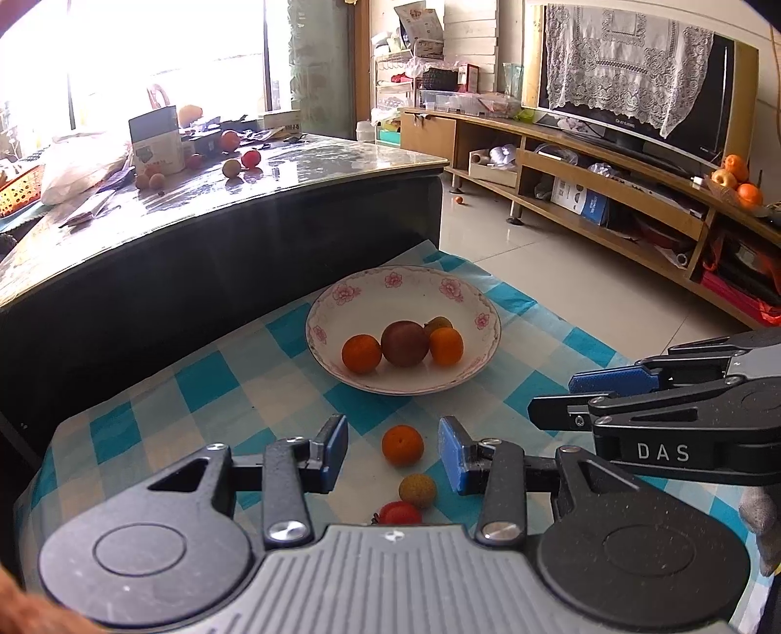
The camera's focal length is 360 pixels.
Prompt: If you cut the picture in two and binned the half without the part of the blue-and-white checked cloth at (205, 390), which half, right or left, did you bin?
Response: right

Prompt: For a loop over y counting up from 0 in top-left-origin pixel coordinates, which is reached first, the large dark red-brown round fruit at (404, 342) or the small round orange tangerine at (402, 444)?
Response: the large dark red-brown round fruit

